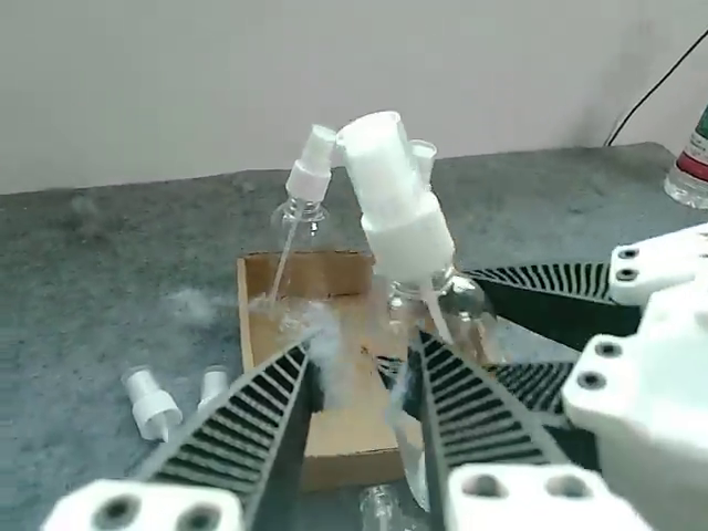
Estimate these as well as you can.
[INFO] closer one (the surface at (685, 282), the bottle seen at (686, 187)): The surface at (685, 282).
